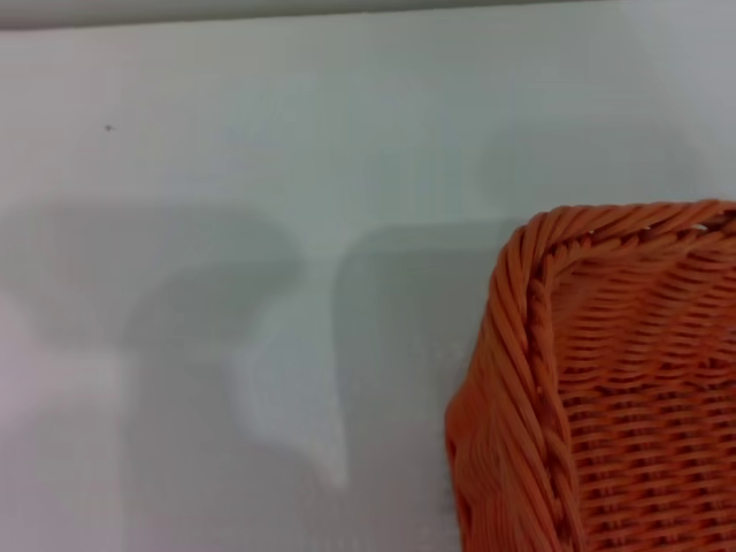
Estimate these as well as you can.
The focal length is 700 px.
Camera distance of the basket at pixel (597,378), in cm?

about 26.1 centimeters

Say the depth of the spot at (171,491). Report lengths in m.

about 0.230 meters

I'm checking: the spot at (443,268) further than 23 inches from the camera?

no

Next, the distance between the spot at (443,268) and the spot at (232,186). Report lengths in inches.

about 3.6 inches

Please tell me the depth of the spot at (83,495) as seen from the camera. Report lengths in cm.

about 22.3 centimeters

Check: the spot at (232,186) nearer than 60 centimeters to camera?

yes

